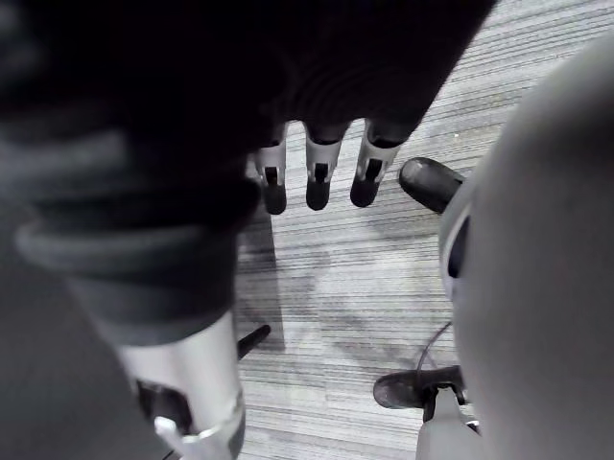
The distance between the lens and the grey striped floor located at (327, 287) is 59.1 cm.
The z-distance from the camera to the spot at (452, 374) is 52.6 cm.
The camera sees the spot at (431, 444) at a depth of 37.7 cm.
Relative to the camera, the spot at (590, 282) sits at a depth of 10.8 cm.
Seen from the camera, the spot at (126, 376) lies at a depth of 29.4 cm.
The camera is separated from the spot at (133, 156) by 4.5 cm.
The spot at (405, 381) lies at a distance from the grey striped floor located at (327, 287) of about 22.9 cm.
